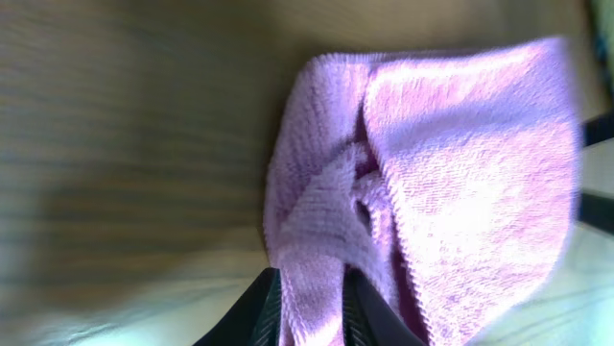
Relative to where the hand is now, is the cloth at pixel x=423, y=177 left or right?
Right.
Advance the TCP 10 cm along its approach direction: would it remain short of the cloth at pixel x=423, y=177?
nope
